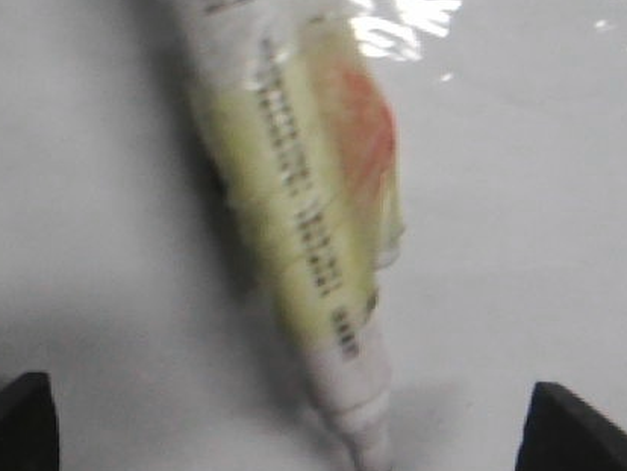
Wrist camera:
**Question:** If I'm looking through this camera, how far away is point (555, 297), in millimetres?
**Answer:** Approximately 152 mm.

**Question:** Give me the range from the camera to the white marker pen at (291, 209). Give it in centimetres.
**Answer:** That's 10.7 cm.

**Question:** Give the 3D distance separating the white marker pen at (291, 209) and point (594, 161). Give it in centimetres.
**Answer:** About 6.7 cm.

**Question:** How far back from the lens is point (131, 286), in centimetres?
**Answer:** Somewhere near 13.4 cm.

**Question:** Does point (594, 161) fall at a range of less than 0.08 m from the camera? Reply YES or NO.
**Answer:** NO

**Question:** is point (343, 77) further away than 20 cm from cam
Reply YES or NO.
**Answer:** NO

